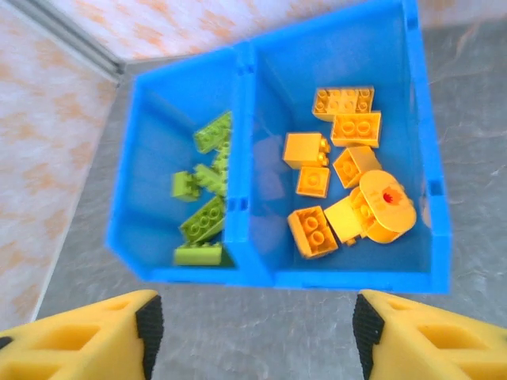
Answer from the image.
Q: To give the green lego at (208, 138) more sideways clearance from the small square orange lego at (314, 178), which way should the green lego at (208, 138) be slid in the image, left or right?
[1] right [2] left
A: [2] left
Q: If I want a cropped picture showing the lime green brick at (204, 223) without the small square orange lego at (314, 178), should I cut from the left or right side?
[1] left [2] right
A: [2] right
Q: If the robot must leave behind whichever item appears nearer the top of the photo, which of the green lego at (208, 138) or the lime green brick at (204, 223) does it take?
[1] the lime green brick [2] the green lego
A: [1] the lime green brick
